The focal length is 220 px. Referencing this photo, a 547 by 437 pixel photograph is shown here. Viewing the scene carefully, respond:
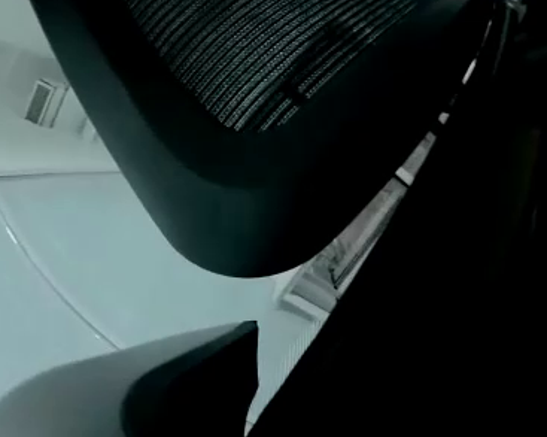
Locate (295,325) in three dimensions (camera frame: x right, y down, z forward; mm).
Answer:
(132, 772, 1544)

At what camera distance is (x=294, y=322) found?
1566 mm

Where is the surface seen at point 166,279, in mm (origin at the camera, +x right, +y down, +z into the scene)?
(-628, 346, 1300)

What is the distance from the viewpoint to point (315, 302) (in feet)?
6.712

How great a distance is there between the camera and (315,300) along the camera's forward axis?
2072mm

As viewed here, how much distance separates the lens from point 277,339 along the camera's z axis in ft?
4.395

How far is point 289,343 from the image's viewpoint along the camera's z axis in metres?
1.351

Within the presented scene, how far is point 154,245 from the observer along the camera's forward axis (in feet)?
4.839

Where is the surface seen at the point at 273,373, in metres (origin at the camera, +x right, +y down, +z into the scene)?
(-0.040, 0.823, 1.094)

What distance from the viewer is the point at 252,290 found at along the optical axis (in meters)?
1.671

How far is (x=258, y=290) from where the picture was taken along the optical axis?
1.705m

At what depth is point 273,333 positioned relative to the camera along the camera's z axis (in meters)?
1.372
